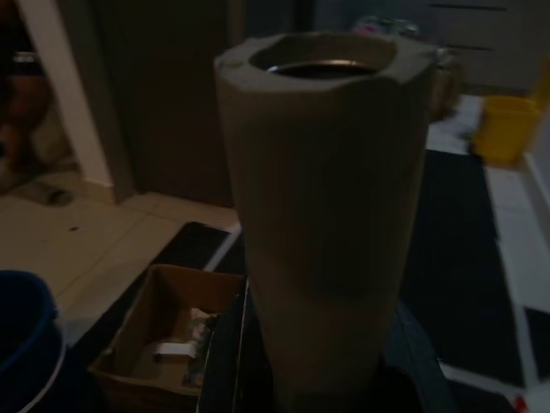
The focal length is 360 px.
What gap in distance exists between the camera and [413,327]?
7.2 centimetres

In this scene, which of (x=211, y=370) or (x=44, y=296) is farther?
(x=44, y=296)

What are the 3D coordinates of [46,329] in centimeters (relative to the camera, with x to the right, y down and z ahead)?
(-43.5, 23.4, 68.0)

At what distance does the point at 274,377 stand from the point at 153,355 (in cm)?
93.6

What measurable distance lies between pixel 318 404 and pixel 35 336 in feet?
2.50

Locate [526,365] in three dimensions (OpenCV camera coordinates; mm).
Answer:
(616, 390, 885)

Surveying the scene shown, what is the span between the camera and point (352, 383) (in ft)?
0.21

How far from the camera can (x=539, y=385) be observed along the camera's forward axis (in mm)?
854

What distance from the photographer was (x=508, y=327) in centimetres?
96.0

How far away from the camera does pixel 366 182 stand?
0.155ft

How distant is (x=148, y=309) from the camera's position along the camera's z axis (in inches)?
35.35

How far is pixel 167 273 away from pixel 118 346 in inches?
8.39

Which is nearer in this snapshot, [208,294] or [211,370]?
[211,370]

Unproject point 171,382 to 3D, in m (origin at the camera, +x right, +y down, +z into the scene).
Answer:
(-0.243, 0.412, 0.841)

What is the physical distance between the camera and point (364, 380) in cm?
6.5

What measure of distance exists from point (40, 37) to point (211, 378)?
134.0cm

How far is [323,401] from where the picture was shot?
0.07 meters

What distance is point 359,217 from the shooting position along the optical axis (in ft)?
0.17

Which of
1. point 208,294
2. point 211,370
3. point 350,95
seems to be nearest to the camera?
point 350,95

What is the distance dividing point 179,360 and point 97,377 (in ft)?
0.67

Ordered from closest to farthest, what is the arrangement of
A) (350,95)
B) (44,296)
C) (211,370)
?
(350,95), (211,370), (44,296)

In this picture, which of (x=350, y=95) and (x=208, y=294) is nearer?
(x=350, y=95)

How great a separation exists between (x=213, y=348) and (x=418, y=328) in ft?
0.14
